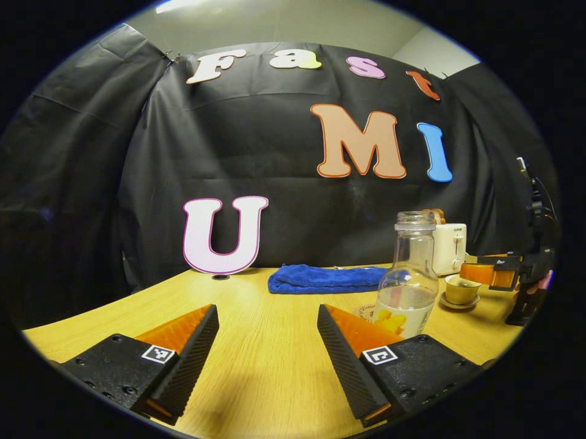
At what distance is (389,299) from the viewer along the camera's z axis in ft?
0.45

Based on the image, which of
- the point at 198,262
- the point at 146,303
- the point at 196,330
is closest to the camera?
the point at 196,330

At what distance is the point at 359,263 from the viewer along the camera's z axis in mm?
630

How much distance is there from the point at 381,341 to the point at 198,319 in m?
0.12

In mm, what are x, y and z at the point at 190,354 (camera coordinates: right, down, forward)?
(-49, 79, 66)

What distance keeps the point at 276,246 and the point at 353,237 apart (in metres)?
0.26

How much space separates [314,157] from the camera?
0.62 meters

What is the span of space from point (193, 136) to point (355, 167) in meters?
0.60

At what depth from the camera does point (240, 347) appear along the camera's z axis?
188mm

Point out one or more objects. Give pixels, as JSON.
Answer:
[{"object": "uncapped water bottle", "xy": [408, 275]}]

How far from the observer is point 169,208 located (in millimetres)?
580

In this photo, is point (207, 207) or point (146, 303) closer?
point (146, 303)

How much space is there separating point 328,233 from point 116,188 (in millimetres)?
834

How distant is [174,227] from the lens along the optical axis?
58.2 cm

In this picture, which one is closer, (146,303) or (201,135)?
(146,303)

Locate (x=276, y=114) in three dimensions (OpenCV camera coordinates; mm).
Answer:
(-47, -429, 611)

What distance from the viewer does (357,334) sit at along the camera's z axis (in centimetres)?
9.5

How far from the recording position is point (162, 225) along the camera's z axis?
573mm
